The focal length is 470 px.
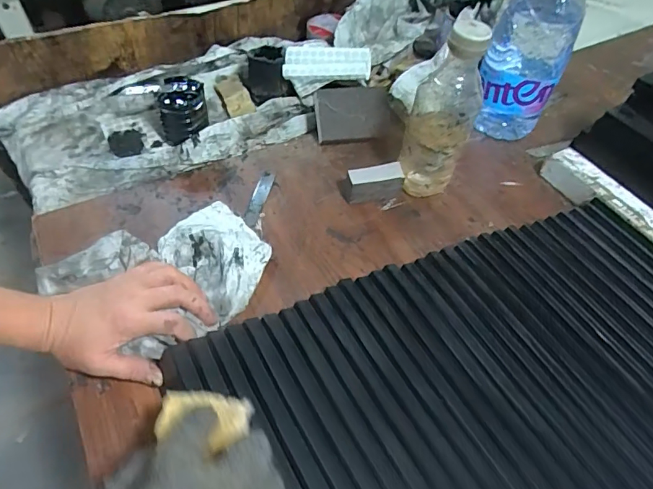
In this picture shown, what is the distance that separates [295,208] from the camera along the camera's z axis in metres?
0.578

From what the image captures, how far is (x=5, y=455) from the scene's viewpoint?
1273 millimetres

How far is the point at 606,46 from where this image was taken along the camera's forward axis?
80.3 cm

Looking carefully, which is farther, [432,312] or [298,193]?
[298,193]

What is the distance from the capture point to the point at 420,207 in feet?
1.936

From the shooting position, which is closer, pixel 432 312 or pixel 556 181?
pixel 432 312

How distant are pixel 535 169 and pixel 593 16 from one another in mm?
437

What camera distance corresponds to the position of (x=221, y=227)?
1.770 feet

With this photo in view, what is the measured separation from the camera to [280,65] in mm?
652

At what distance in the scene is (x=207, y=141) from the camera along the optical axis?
625mm

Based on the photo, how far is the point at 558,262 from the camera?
1.635ft

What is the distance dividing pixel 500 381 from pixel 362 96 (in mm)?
391

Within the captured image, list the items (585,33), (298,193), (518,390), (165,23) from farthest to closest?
1. (585,33)
2. (165,23)
3. (298,193)
4. (518,390)

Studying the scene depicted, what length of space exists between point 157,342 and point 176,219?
0.177 meters

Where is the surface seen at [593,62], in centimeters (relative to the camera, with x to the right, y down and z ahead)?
(44.3, -30.3, 77.4)

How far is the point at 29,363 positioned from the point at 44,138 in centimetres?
92.7

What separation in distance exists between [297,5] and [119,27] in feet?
0.910

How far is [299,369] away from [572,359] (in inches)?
10.07

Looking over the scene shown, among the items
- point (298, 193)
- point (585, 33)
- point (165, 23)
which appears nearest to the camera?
point (298, 193)

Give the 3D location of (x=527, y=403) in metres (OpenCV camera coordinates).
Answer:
(0.177, 0.140, 0.411)

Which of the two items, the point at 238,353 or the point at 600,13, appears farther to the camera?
the point at 600,13

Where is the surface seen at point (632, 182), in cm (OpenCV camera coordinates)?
(37.4, -7.6, 57.0)

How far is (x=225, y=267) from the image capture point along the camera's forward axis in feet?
1.616
